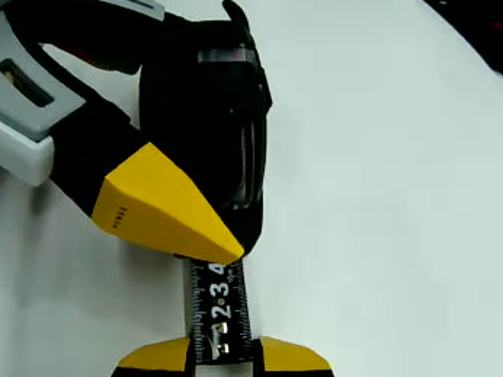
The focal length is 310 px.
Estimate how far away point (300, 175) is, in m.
0.168
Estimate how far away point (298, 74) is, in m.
0.210
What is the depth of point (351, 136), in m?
0.181
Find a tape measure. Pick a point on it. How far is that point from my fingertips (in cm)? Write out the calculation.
Where the fingertips would meet: at (234, 325), depth ≈ 12.5 cm
Tape measure: at (218, 320), depth ≈ 11.1 cm
Ahead = object depth - fingertip depth = 11.1 - 12.5 = -1.4 cm
Right of the fingertips ≈ -0.7 cm
Down from the fingertips ≈ -0.9 cm
Total distance = √(ahead² + right² + down²) = √((-1.4)² + (-0.7)² + (-0.9)²) = 1.8 cm
